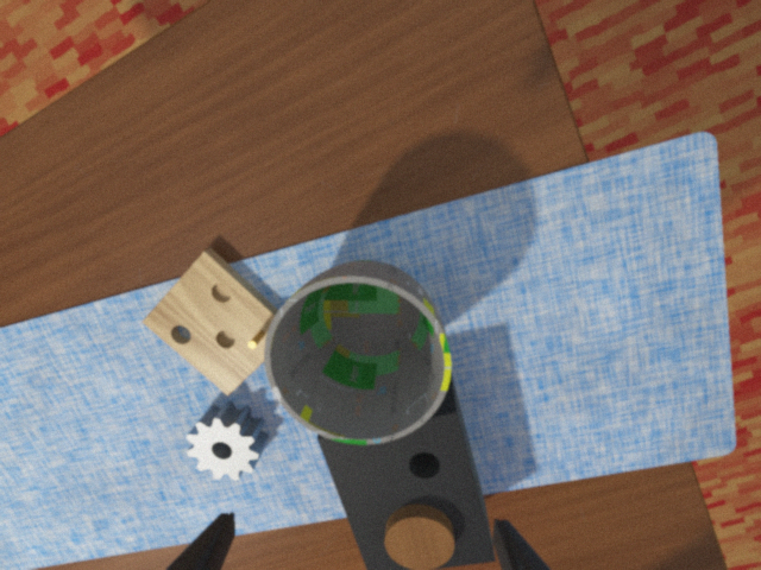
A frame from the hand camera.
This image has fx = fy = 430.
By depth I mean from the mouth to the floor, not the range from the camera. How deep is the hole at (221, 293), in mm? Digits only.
4
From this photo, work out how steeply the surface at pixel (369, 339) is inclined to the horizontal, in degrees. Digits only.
0
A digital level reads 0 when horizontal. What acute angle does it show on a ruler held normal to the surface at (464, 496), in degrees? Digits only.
90
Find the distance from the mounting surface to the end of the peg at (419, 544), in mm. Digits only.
10
